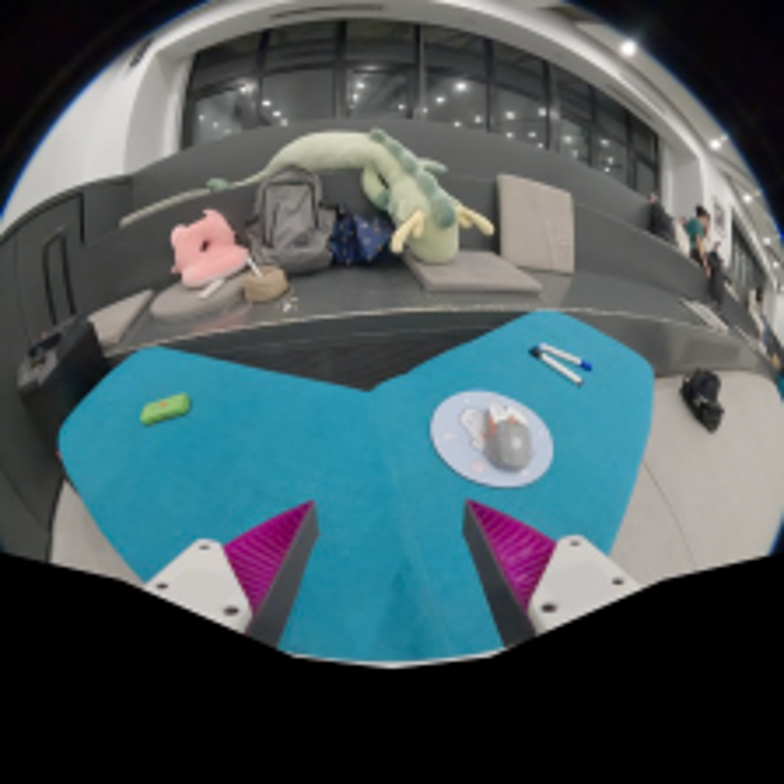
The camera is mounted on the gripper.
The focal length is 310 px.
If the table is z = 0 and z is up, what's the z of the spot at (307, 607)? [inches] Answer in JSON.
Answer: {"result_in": 0.0}
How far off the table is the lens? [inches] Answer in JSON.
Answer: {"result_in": 13.3}
